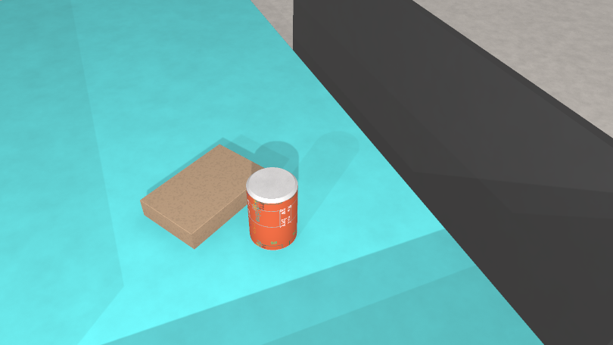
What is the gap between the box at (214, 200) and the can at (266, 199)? 4 centimetres
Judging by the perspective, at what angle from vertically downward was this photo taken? 48 degrees
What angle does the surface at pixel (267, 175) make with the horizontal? 0 degrees
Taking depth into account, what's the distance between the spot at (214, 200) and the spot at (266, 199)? 13 centimetres
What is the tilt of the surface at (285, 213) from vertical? 0 degrees
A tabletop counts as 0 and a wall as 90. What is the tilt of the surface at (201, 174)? 0 degrees
